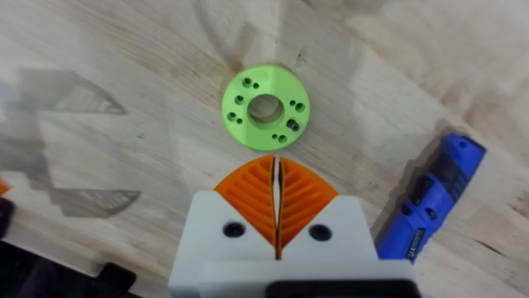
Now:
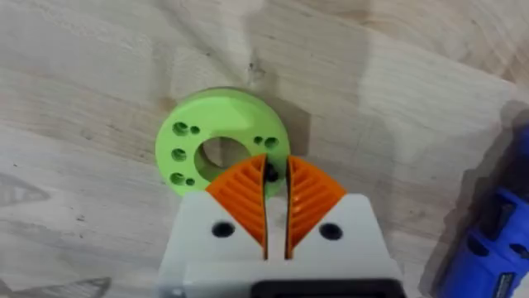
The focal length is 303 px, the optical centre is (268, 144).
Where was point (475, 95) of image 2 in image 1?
[423, 110]
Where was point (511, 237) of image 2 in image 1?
[427, 204]
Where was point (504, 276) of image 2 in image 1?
[418, 231]
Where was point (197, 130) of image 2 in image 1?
[257, 85]
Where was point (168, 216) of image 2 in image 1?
[206, 148]
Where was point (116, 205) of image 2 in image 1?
[172, 131]
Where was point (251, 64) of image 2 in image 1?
[299, 55]
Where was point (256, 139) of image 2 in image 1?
[291, 102]
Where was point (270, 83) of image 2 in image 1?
[307, 70]
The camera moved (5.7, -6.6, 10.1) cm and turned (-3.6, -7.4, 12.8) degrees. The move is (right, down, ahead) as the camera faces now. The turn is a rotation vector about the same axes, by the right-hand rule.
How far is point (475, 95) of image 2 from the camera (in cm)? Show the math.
In image 1: (423, 110)
Lens distortion: small
Without the rotation = (423, 110) rotated by (3.6, 7.4, -12.8) degrees = (463, 46)
Disparity in y = 46 - 95 = -49 px
Pixels from centre = 46 - 144 = -98 px
Depth = (focal length * move down - pixels from centre * move ahead) / disparity = (303 * (-6.6) - (-98) * 10.1) / (-49) = (-1999.8 - (-989.8)) / (-49) = -1010 / (-49) = 20.6 cm
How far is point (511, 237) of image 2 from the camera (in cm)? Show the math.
In image 1: (427, 204)
Lens distortion: small
Without the rotation = (427, 204) rotated by (3.6, 7.4, -12.8) degrees = (487, 145)
Disparity in y = 145 - 237 = -92 px
Pixels from centre = 145 - 144 = 1 px
Depth = (focal length * move down - pixels from centre * move ahead) / disparity = (303 * (-6.6) - 1 * 10.1) / (-92) = (-1999.8 - 10.1) / (-92) = -2009.9 / (-92) = 21.8 cm
